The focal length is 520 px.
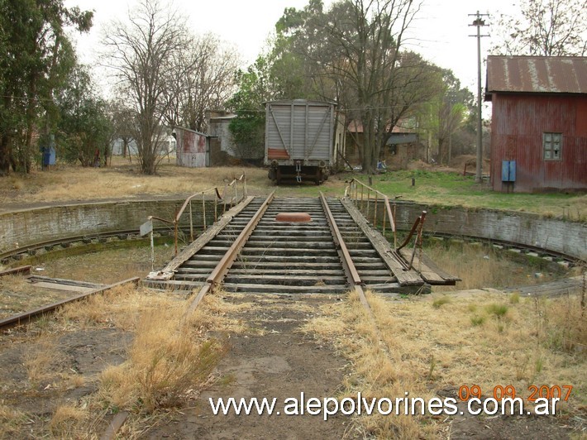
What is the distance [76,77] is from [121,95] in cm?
468

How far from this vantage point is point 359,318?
609cm

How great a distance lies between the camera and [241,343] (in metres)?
5.43

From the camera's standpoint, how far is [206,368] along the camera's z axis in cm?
435

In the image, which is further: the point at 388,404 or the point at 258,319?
the point at 258,319

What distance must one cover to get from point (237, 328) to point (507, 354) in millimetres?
2843

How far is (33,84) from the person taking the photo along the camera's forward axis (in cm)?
2284

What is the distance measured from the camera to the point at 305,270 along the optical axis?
32.4 feet

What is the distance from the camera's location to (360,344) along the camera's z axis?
520 cm

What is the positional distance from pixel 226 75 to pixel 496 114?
123 ft

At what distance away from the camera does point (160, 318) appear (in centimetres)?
550

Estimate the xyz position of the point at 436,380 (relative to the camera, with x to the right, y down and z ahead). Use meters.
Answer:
(1.20, 1.35, 4.35)

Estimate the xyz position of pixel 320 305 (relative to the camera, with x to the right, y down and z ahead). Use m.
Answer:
(0.37, 1.17, 7.05)

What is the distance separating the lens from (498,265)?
578 inches

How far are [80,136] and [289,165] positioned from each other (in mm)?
19342

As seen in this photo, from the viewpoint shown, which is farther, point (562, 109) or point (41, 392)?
point (562, 109)

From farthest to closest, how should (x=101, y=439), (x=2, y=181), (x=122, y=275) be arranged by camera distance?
(x=2, y=181), (x=122, y=275), (x=101, y=439)

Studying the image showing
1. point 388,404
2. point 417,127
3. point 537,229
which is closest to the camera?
point 388,404

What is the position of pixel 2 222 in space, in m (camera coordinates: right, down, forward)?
(-7.66, 0.08, 13.55)

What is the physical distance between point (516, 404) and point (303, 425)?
1.61 m

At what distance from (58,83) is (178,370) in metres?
23.4

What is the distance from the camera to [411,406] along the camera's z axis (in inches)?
148

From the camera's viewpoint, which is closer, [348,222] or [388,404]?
[388,404]
